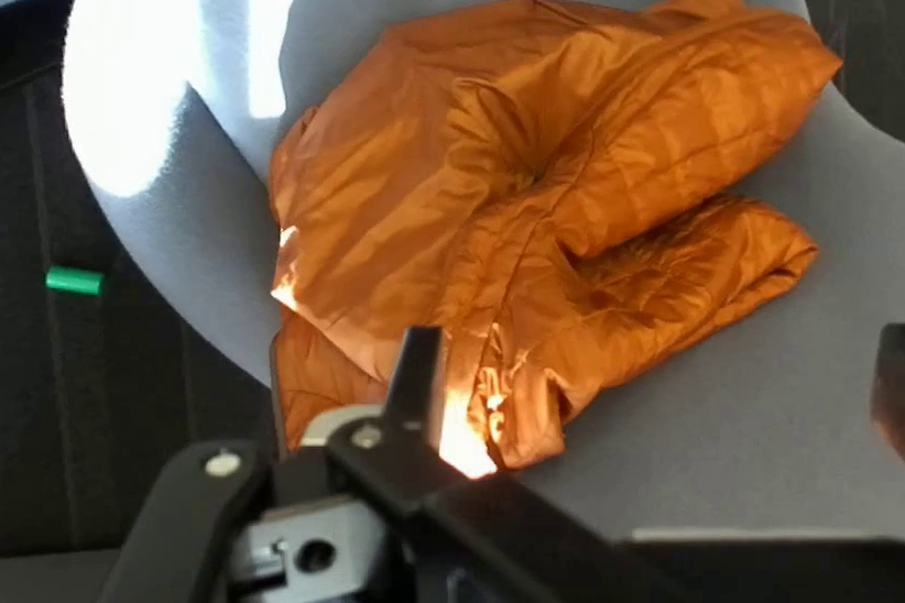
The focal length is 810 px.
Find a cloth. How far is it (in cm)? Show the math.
Position in the image: (453, 190)
Endpoints: (276, 252), (785, 217)
Apparent span = √((785 - 276)² + (252 - 217)²) = 510 px
True span ≈ 40.7 cm
Distance from the camera = focal length · true span / apparent span = 810 · 40.7 / 510 = 64.6 cm
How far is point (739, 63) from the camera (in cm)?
65.6
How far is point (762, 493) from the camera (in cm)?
56.6
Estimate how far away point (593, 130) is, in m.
0.628
